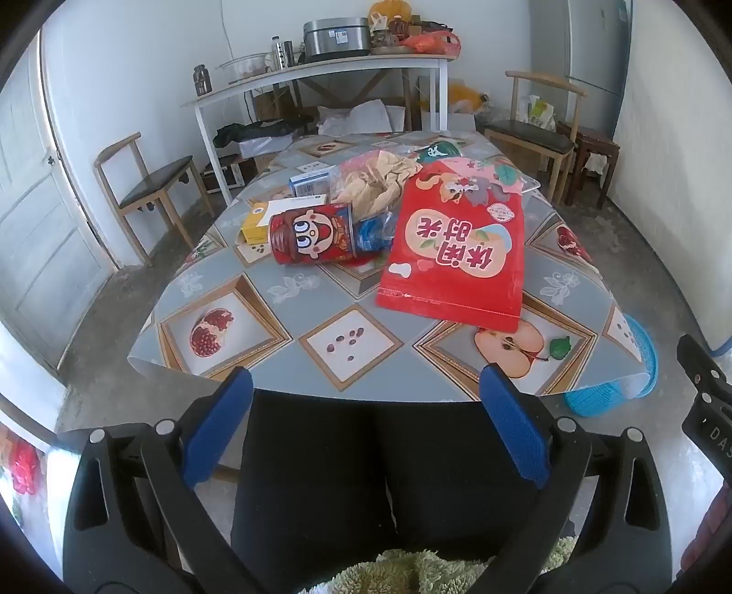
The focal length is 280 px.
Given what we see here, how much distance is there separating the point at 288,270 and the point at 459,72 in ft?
7.701

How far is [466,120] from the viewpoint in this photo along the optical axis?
1554 millimetres

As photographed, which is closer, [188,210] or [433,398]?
[433,398]

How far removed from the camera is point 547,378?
0.196m

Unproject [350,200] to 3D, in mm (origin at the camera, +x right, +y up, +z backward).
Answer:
(-21, 110, -329)

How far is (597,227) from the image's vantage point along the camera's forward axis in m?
1.113

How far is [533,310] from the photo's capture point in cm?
24.8

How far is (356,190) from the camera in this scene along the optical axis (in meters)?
0.325

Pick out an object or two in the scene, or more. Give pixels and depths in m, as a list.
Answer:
- red cartoon can (311, 233): 0.280 m
- white side table (320, 69): 0.826 m
- big red snack bag (458, 247): 0.265 m
- crushed blue plastic bottle (373, 231): 0.304 m

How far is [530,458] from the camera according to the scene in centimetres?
6.2

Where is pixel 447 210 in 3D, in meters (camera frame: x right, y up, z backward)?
(0.084, 0.085, -0.279)

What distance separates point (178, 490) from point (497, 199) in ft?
1.077

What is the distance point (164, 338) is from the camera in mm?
260

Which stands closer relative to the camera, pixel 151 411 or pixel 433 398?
pixel 433 398

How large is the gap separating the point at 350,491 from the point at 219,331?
20.6 cm

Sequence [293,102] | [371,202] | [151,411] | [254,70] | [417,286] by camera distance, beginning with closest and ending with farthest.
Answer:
1. [417,286]
2. [371,202]
3. [151,411]
4. [254,70]
5. [293,102]

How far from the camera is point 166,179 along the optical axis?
1004 millimetres

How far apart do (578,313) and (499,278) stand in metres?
0.102
